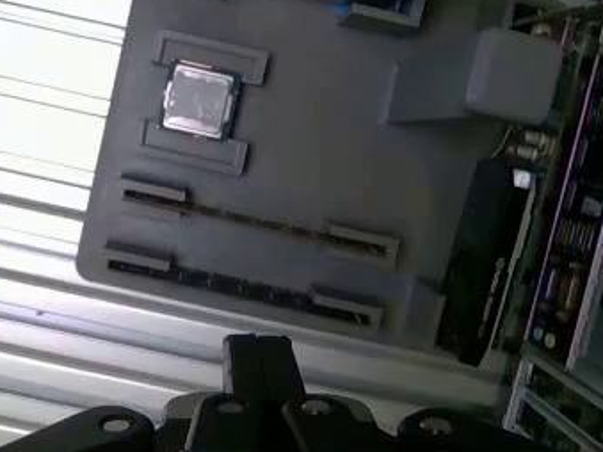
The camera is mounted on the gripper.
The surface at (331, 15) has a depth from the camera of 363 millimetres.
Checking the surface at (111, 342) against the surface at (495, 113), the farther from the camera turns out to be the surface at (111, 342).
The scene depth at the surface at (360, 319) is 372 millimetres.
In this image, the depth of the surface at (64, 127) is roughly 358 millimetres.
From the lens, the surface at (367, 296) is about 385 millimetres away.
A string stretched from the surface at (367, 296) to the surface at (331, 15) would measure 149 millimetres.
The surface at (123, 369) is at a depth of 379 millimetres.
